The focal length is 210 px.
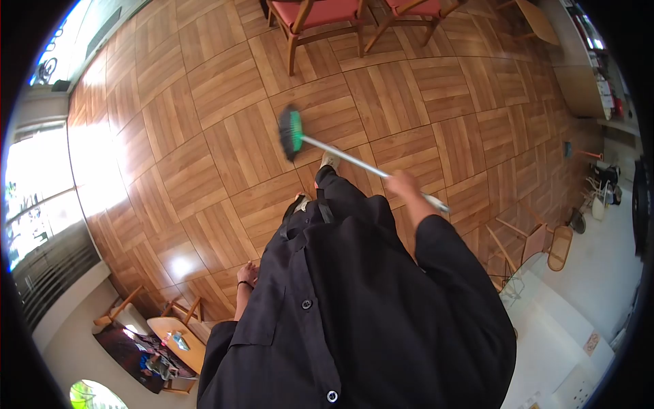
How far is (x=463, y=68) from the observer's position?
1.20 meters

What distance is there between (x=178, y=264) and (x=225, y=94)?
1455mm

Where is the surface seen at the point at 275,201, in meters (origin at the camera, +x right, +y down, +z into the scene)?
(-0.343, -0.051, 1.376)

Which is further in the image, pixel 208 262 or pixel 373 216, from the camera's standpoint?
pixel 208 262

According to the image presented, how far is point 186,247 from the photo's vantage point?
4.763 ft

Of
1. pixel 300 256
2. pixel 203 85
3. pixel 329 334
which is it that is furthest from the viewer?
pixel 203 85

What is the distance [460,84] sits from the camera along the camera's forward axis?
1.24 m

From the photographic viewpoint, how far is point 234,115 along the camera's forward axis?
1.18 m

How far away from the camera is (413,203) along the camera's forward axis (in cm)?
49.0

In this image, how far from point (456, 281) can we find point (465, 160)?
1.61 m

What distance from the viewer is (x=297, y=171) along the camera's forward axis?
1.35 meters

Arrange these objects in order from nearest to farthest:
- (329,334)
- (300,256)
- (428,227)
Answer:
(329,334) → (300,256) → (428,227)

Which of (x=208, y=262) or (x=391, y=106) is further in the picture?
(x=208, y=262)

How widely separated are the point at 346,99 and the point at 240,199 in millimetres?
966

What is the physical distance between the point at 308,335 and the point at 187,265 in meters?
1.81

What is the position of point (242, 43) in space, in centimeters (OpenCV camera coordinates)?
(-58.7, -113.9, 102.7)

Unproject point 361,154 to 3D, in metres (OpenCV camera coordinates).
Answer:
(0.227, -0.357, 1.342)

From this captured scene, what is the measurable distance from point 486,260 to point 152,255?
11.205ft

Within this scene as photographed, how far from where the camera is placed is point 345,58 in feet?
3.68

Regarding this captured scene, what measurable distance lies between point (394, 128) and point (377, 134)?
0.13 meters

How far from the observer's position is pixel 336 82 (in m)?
1.18

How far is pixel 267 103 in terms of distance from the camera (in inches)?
46.67

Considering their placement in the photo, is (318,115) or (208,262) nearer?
(318,115)
